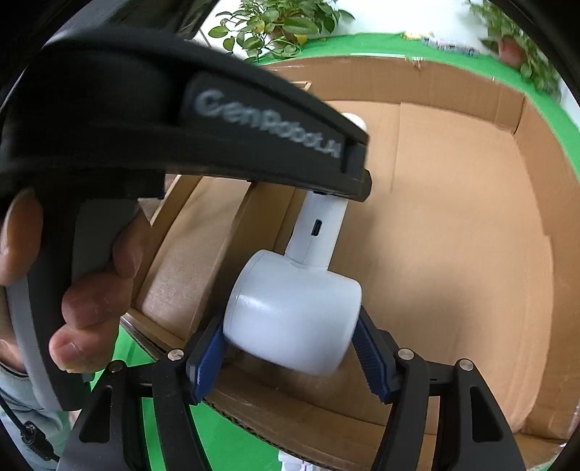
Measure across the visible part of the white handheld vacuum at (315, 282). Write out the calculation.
Actual size ≈ 5.9 cm
Endpoints: (248, 261), (361, 297)
Size in pixels = √((361 - 248)² + (297 - 261)²) = 119 px
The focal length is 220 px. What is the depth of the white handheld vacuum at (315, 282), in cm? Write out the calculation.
Depth = focal length · actual size / size in pixels = 220 · 5.9 / 119 = 10.9 cm
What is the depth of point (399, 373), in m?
0.07
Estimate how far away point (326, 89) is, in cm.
24.1
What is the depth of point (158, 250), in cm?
17.3
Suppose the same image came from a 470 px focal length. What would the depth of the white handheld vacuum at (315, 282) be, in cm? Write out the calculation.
Depth = focal length · actual size / size in pixels = 470 · 5.9 / 119 = 23.3 cm
